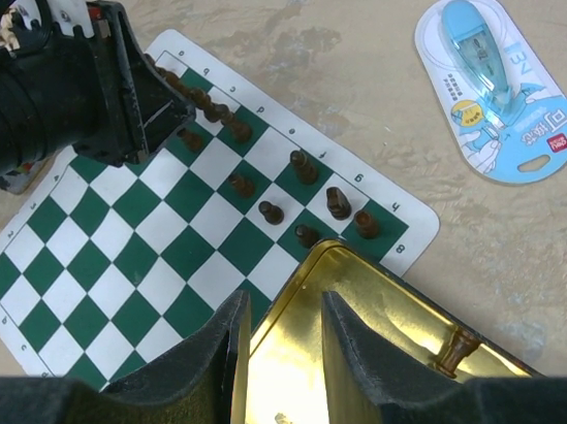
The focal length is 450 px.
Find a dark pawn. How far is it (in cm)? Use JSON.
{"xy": [274, 216], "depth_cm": 35.9}
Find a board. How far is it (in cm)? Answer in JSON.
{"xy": [131, 245], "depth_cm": 40.3}
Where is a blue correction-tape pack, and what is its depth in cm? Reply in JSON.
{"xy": [511, 116], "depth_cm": 32.7}
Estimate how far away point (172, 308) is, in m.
0.379
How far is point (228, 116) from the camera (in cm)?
39.3
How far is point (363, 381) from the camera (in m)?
0.075
